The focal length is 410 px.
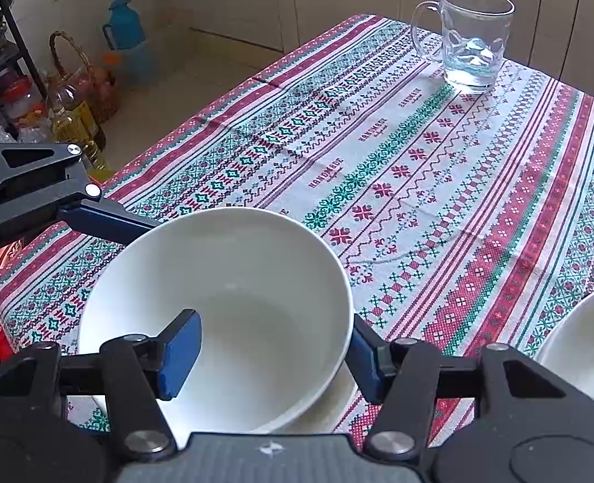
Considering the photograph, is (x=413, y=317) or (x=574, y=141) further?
(x=574, y=141)

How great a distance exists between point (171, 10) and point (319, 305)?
1.910 meters

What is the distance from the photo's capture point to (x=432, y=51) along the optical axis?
1.535 feet

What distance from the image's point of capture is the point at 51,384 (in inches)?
2.75

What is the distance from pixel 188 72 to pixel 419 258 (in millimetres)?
1568

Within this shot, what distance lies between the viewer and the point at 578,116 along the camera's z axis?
1.219 feet

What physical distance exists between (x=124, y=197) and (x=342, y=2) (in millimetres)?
1024

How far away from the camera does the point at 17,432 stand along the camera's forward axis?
0.170ft

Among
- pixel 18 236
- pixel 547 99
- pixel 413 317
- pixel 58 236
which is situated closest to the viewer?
pixel 18 236

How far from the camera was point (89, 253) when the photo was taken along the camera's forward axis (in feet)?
1.058

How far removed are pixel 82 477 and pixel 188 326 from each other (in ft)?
0.237

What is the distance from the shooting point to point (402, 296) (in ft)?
0.889

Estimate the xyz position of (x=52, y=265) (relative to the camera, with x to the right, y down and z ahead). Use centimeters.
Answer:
(-21.1, 2.2, 31.7)

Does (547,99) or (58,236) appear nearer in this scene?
(58,236)

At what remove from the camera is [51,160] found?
17.0 cm

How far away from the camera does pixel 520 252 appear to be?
278mm

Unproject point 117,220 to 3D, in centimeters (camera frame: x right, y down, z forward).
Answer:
(-7.9, -0.9, 17.1)

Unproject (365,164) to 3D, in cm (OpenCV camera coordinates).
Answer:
(6.0, -6.6, 35.4)

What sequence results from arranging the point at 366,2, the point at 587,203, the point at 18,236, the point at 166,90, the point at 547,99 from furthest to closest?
the point at 166,90, the point at 366,2, the point at 547,99, the point at 587,203, the point at 18,236

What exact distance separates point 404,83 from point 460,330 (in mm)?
290

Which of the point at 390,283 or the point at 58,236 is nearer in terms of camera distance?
the point at 390,283

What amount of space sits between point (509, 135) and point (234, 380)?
0.342m

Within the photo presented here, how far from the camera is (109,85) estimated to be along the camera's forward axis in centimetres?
141.0
